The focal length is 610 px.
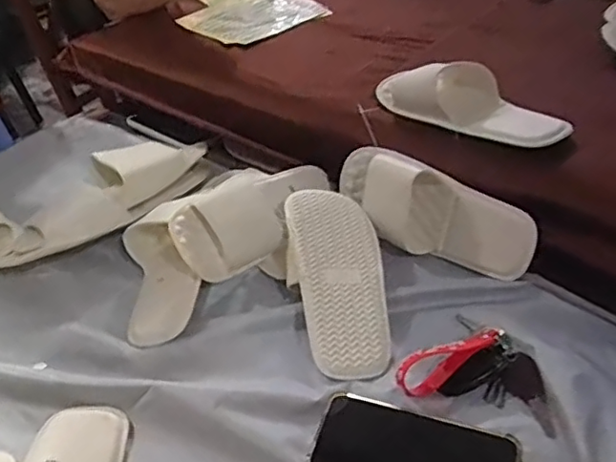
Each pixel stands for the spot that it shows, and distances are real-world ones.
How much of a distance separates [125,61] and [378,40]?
0.395m

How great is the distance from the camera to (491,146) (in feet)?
2.198

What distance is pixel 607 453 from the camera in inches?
19.28

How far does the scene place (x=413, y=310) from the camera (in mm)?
636

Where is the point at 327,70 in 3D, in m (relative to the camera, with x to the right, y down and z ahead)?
(0.027, -0.229, 0.873)

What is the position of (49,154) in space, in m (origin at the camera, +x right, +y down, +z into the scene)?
(-0.426, -0.127, 1.012)

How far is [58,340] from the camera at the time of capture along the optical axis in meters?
0.661

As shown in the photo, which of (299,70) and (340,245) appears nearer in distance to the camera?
(340,245)

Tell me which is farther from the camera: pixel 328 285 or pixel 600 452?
pixel 328 285

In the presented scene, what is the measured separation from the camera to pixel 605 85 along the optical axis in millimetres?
787

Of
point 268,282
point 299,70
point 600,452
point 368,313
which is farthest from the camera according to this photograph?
point 299,70

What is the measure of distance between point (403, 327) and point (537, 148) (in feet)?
0.792

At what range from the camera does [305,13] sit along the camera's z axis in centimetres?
101.5

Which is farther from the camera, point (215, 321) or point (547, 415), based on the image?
point (215, 321)

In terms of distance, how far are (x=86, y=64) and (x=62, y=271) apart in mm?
431

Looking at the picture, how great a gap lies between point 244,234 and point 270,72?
333mm

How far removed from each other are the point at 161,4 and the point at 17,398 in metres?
0.738

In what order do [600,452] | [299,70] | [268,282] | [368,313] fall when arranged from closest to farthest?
1. [600,452]
2. [368,313]
3. [268,282]
4. [299,70]

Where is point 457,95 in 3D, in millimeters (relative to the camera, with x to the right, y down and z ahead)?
(177, -160, 725)

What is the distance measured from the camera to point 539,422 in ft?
1.704

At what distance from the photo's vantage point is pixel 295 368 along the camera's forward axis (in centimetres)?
59.3

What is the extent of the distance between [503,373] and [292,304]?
22.3 centimetres

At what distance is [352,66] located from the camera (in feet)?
2.814
